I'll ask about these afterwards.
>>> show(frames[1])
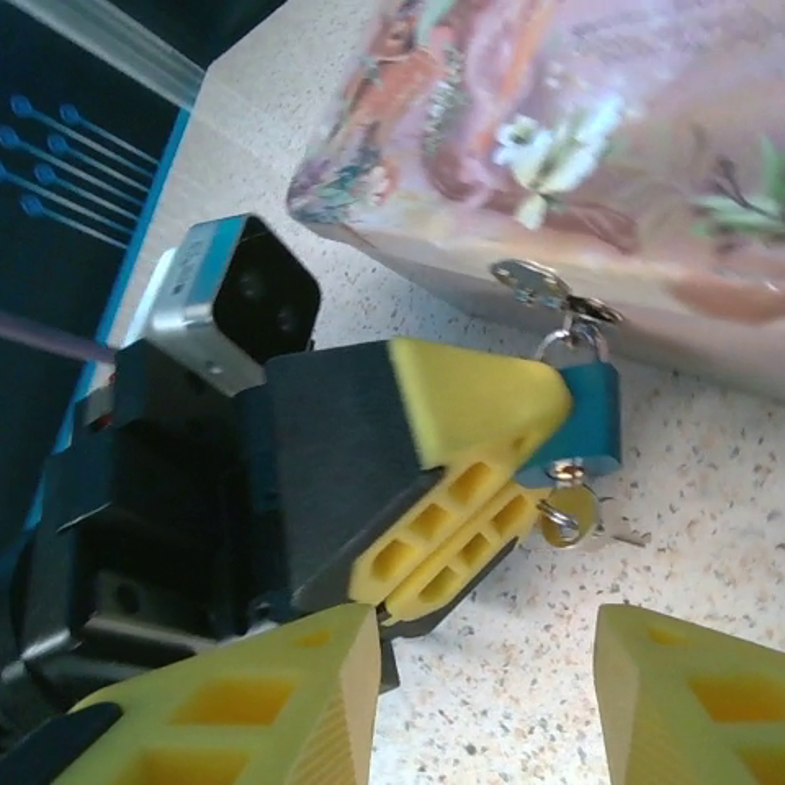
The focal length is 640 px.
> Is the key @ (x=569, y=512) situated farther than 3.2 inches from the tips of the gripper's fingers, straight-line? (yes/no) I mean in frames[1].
no
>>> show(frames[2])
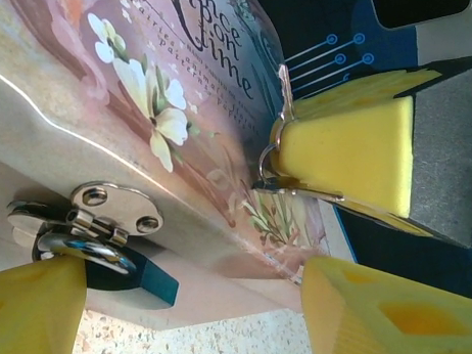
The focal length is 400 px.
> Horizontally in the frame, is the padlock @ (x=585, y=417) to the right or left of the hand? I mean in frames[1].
right
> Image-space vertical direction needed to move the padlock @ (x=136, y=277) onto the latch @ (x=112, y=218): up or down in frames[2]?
up
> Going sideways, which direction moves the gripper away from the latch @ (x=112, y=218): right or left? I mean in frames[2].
right
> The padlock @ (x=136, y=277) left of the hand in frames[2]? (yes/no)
yes
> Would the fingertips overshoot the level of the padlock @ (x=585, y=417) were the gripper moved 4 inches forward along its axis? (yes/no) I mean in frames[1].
yes
